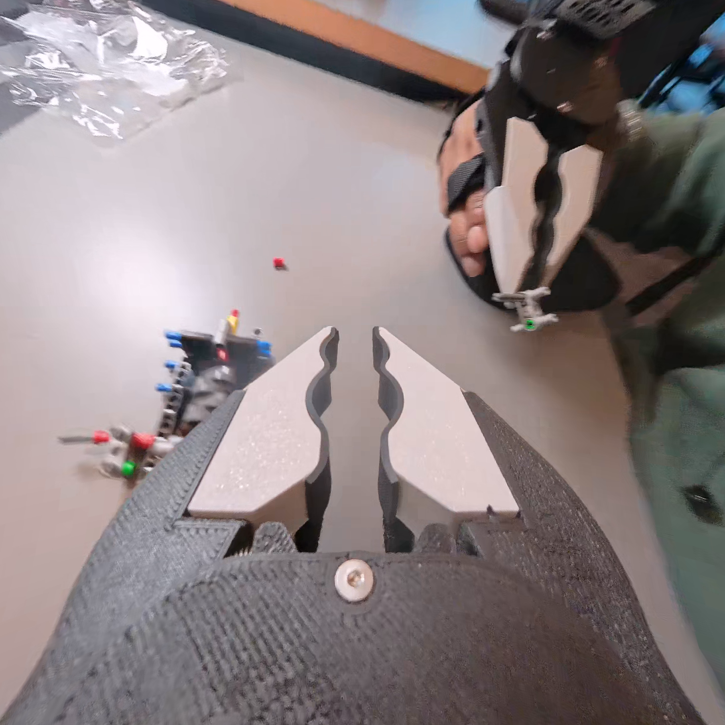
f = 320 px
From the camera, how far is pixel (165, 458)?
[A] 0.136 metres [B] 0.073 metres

[B] 0.073 metres

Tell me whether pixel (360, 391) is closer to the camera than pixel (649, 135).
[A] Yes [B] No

[A] Yes

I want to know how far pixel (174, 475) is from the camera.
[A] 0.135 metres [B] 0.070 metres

[B] 0.070 metres

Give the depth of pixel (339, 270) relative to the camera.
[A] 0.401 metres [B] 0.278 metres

[B] 0.278 metres

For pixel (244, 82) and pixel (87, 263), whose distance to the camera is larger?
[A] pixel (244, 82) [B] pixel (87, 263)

[A] pixel (244, 82)

